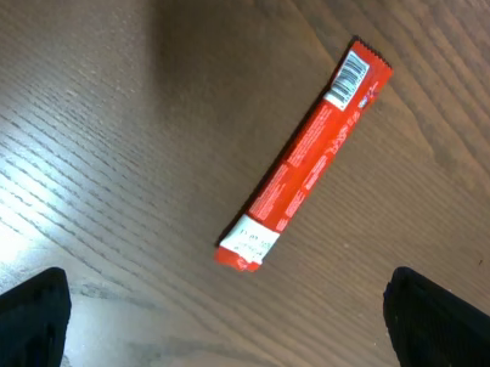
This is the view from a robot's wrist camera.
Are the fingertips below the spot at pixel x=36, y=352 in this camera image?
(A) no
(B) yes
A
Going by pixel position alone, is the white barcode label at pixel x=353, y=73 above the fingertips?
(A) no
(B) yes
B
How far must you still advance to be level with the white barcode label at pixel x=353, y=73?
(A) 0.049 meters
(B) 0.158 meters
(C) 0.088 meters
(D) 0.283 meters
B
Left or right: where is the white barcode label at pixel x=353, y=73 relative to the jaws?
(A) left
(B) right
B
